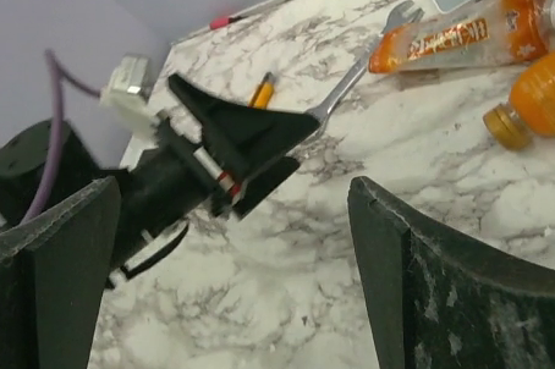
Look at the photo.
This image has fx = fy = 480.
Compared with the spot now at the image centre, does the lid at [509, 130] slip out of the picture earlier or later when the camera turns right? later
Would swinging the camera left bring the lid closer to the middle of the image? no
